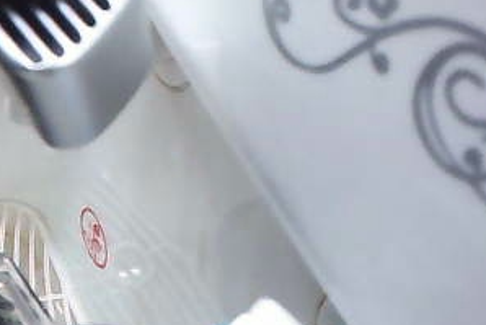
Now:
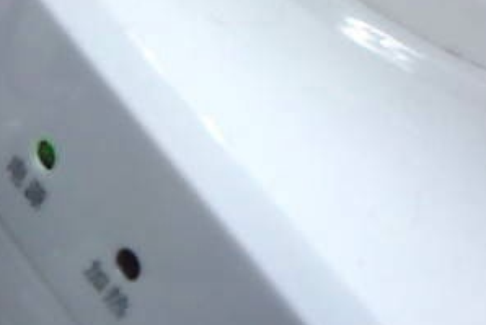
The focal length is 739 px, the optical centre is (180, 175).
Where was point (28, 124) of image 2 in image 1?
out of view
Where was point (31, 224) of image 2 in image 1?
out of view
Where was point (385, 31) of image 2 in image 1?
out of view
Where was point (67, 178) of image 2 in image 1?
out of view
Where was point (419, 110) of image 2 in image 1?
out of view
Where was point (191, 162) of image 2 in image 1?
out of view
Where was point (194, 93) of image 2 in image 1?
out of view
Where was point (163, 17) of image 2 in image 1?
out of view
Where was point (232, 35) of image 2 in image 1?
out of view
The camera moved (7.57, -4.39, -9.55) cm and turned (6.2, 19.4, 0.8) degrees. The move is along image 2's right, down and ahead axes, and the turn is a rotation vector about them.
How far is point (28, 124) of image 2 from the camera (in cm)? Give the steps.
In image 1: out of view, so can't triangulate
Depth by eye ≈ 12.6 cm
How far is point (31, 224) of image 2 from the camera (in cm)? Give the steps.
In image 1: out of view, so can't triangulate
Depth by eye ≈ 13.1 cm
